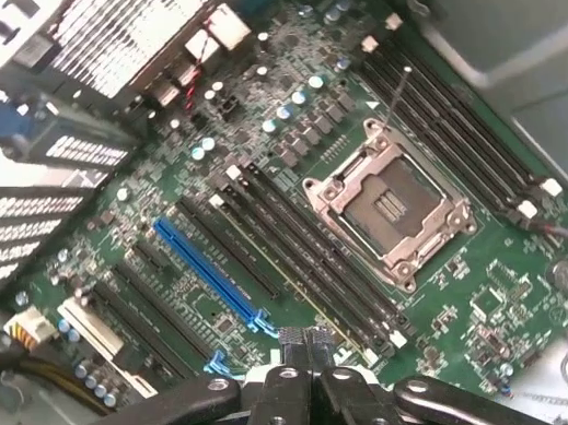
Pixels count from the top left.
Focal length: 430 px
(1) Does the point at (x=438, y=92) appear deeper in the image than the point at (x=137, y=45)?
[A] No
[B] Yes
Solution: [B] Yes
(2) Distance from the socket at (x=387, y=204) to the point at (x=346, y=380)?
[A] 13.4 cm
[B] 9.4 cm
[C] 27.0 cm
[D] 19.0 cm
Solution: [D] 19.0 cm
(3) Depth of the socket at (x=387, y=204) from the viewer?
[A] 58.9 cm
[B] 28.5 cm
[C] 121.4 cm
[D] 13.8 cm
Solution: [B] 28.5 cm
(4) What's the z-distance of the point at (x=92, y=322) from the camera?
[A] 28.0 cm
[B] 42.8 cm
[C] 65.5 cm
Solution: [A] 28.0 cm
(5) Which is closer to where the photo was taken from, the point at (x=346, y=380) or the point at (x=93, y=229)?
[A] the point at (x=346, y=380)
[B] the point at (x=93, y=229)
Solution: [A] the point at (x=346, y=380)
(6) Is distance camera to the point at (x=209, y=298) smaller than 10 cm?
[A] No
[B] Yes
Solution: [A] No
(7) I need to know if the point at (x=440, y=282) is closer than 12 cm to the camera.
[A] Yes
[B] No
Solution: [B] No
